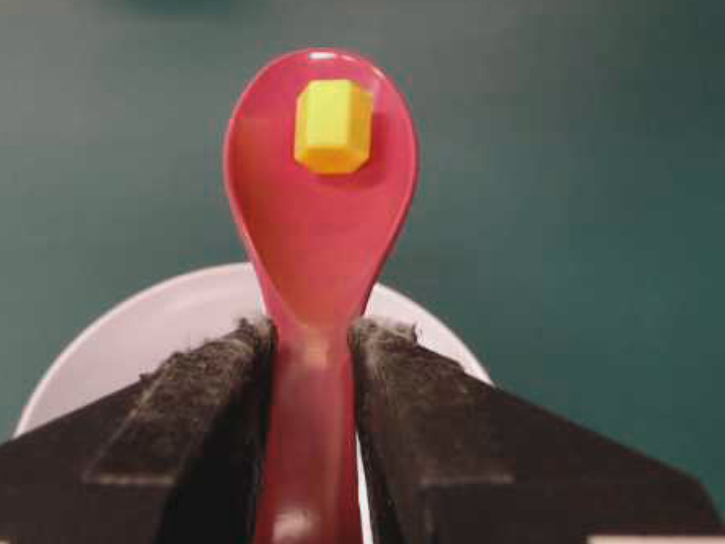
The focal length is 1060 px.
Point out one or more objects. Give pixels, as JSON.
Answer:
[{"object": "block", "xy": [331, 124]}]

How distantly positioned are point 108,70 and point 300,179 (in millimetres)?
340

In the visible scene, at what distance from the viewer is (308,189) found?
179mm

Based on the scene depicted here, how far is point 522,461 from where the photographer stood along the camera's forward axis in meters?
0.092

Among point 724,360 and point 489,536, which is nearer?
point 489,536

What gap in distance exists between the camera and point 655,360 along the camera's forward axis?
0.409 metres

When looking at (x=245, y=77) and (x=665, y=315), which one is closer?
(x=665, y=315)

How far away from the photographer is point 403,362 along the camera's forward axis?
0.409ft

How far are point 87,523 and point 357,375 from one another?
0.197 ft

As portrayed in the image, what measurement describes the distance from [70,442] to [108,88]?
41.0 cm

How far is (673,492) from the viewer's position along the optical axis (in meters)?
0.085

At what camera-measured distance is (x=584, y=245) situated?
44.0 cm

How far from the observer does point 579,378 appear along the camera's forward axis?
1.324 ft

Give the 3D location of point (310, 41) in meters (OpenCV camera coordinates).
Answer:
(-0.025, -0.110, 0.508)

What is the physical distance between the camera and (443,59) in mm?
504

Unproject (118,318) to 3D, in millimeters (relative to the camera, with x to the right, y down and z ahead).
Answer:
(-76, 14, 328)

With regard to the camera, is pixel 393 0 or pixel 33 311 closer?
pixel 33 311

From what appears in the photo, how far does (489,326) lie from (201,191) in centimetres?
13.6
